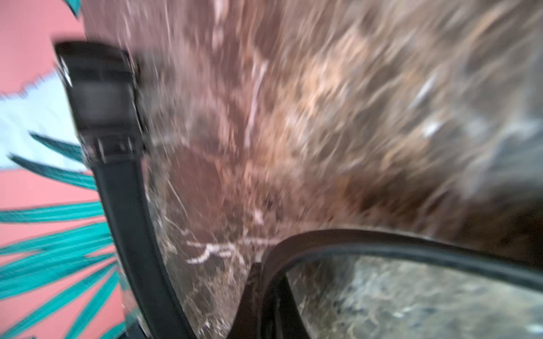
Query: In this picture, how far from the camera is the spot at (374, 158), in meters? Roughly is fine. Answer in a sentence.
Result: The spot at (374, 158) lies at roughly 0.08 meters from the camera.
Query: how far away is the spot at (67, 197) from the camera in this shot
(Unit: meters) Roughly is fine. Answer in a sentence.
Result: From the lens, the spot at (67, 197) is about 0.27 meters away.
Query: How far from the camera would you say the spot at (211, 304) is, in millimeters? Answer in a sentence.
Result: The estimated depth of the spot at (211, 304) from the camera is 189 millimeters.
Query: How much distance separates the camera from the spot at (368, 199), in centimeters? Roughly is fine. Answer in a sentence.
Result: The spot at (368, 199) sits 8 centimeters from the camera.
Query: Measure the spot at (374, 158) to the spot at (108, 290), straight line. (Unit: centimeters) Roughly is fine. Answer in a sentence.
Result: The straight-line distance between the spot at (374, 158) and the spot at (108, 290) is 54 centimeters.
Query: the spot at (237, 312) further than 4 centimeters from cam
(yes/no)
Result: yes
